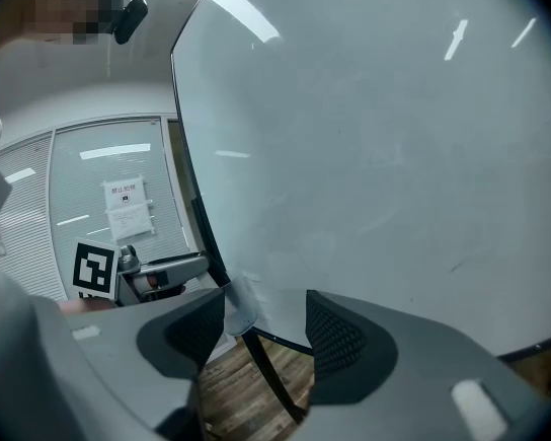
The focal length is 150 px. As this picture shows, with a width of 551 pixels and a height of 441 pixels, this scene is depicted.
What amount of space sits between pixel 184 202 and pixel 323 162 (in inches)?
55.94

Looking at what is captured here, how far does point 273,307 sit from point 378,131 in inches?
10.48

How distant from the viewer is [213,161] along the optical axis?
0.801ft

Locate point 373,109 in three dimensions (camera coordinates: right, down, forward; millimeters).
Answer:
(79, -87, 95)

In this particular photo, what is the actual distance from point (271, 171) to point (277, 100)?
0.081 m

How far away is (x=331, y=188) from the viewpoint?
13.6 centimetres

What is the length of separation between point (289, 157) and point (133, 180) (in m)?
1.438

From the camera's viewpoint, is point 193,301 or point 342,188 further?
point 342,188

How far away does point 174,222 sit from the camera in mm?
1146

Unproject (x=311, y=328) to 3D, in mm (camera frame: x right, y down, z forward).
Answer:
(22, 65, 80)

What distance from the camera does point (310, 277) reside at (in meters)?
0.175

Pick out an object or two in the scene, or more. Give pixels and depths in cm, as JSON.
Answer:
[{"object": "box", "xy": [241, 305], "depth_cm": 23.5}]

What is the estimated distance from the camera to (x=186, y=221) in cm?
121.3

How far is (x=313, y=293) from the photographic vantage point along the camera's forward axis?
8.5 cm

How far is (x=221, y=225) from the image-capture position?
0.274 metres

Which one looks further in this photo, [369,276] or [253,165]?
[253,165]

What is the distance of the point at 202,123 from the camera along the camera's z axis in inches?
9.54
